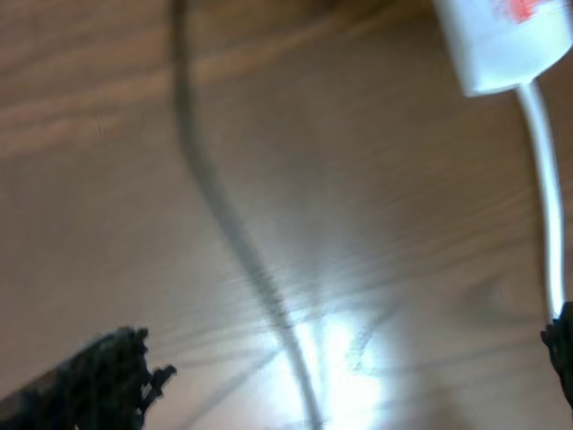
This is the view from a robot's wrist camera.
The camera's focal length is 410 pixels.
(1) Aligning with the socket at [504, 22]. Lateral correction? Vertical correction?
Solution: 0.095 metres right / 0.069 metres up.
(2) How far forward is the socket at [504, 22], measured from the fingertips along where the gripper points?
Solution: Roughly 0.179 metres.
